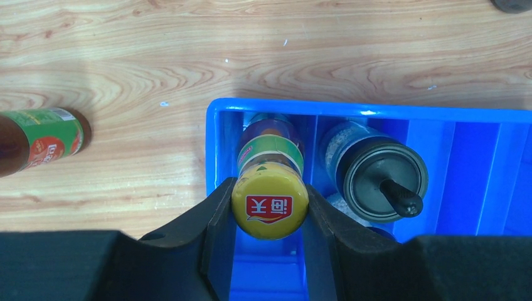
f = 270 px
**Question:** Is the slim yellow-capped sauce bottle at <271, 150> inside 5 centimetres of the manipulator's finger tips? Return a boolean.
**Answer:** true

